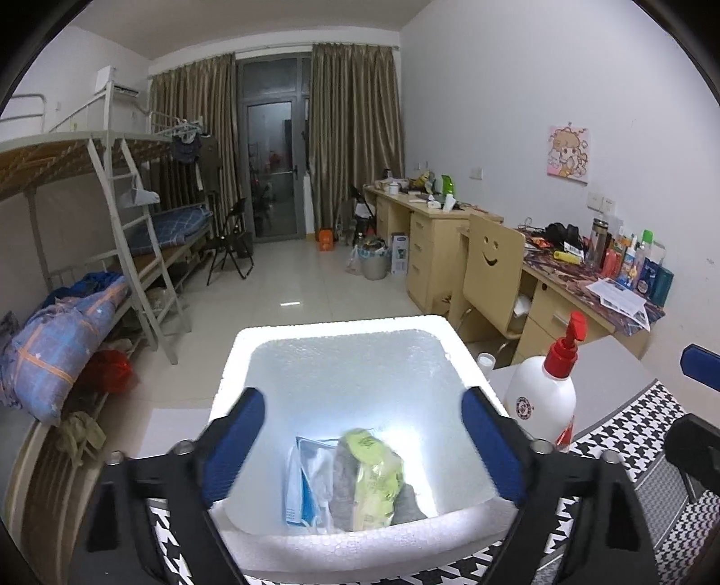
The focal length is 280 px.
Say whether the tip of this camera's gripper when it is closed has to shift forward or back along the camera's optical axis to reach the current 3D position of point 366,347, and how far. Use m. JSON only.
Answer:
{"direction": "forward", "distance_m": 0.088}

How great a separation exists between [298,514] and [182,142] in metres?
2.812

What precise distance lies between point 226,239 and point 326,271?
112.0cm

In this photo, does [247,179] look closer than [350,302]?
No

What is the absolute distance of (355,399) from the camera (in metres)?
0.240

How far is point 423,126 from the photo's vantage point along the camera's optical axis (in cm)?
247.7

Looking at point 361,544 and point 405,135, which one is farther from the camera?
point 405,135

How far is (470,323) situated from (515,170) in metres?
1.055

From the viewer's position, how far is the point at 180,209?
2.658 metres

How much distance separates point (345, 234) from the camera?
322.4 cm

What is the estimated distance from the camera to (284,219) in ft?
11.381

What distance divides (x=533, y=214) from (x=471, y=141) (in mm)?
898

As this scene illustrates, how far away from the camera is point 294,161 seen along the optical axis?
310.2 centimetres

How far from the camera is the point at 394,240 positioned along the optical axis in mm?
2380

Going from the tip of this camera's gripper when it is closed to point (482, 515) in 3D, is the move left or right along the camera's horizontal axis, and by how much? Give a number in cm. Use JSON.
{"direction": "right", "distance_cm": 5.3}

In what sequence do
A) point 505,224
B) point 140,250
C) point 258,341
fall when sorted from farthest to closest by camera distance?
point 140,250 → point 505,224 → point 258,341

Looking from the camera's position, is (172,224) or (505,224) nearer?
(505,224)

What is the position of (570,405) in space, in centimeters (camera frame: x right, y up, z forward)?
(17.6, -7.8, 17.5)

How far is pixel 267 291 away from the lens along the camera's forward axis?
7.496 ft

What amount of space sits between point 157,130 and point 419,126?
10.310ft

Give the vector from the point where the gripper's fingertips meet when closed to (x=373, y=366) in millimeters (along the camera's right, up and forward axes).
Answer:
(10, -10, 96)

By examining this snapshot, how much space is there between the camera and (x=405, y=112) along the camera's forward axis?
278.8 cm

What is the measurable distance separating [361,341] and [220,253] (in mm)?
3300

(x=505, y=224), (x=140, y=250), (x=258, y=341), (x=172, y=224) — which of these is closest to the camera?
(x=258, y=341)

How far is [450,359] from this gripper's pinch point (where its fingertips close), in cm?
8.4

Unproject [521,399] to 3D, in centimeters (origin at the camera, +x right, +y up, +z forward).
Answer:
(14.4, -7.8, 21.2)

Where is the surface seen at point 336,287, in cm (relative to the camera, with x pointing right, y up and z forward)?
(-21.9, 21.6, 235.0)
